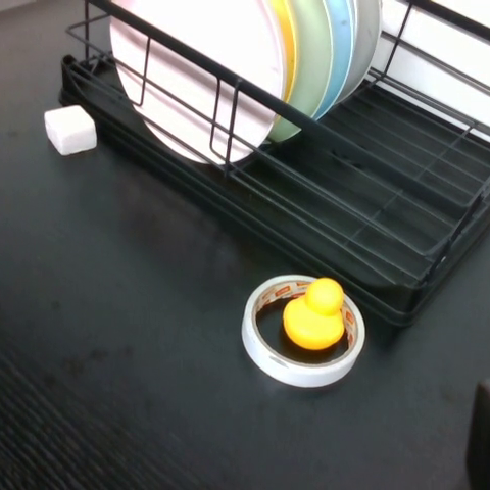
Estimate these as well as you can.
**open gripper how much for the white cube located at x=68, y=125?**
Approx. 4.3 cm

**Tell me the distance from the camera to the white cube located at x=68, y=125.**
Approx. 56.4 cm

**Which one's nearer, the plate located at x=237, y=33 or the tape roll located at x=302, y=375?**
The tape roll

